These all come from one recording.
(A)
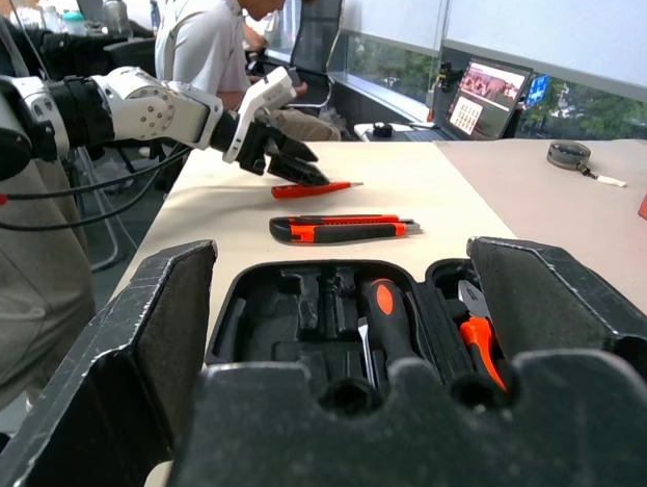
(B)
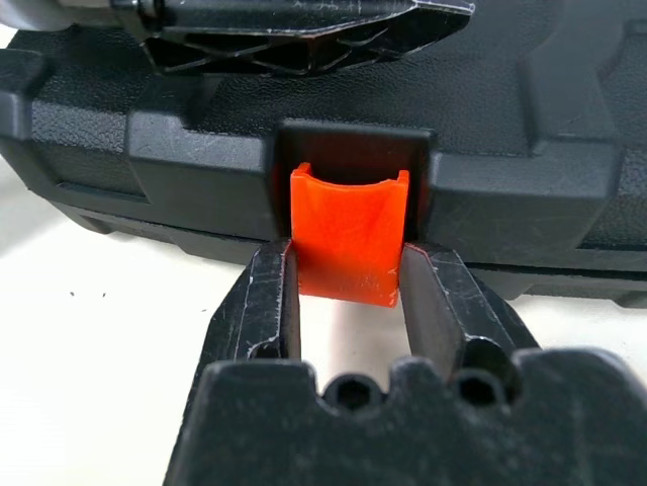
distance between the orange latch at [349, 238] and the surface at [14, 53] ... 11.3 cm
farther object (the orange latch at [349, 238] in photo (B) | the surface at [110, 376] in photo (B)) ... the surface at [110, 376] in photo (B)
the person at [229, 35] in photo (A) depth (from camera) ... 101.5 cm
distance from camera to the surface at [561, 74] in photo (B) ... 9.9 cm
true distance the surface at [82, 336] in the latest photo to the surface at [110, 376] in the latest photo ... 2.0 cm
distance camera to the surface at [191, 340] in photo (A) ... 7.8 cm
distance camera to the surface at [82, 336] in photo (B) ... 13.7 cm
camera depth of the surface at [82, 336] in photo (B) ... 13.8 cm
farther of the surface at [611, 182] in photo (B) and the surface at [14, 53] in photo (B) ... the surface at [14, 53] in photo (B)
